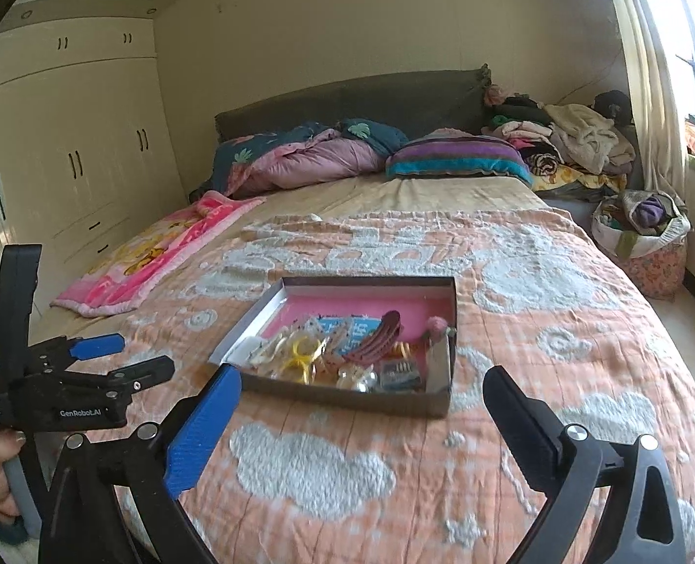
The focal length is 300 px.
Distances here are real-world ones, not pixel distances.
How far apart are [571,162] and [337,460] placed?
177.4 centimetres

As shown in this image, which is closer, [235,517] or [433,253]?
[235,517]

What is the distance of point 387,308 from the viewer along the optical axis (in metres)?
0.456

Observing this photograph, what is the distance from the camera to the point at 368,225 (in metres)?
0.785

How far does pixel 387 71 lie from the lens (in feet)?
6.069

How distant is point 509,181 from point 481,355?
3.162 feet

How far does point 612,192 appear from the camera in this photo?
3.739ft

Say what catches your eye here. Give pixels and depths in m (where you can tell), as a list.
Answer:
- wardrobe (71, 135)
- box (345, 399): 0.299 m
- cloth basket (643, 243)

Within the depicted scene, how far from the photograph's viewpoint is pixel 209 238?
97.9 cm

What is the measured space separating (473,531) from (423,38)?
2542 mm

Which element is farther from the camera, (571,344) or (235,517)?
(571,344)

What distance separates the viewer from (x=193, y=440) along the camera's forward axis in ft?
0.243

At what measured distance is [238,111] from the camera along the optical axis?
2.098 metres

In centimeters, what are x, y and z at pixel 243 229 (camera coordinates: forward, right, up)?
(92.7, -33.8, 17.0)

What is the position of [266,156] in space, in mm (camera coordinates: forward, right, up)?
(1324, -393, 602)

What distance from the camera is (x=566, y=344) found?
307 mm

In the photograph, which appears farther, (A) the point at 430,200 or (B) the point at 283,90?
(B) the point at 283,90

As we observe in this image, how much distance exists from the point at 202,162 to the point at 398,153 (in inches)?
86.27
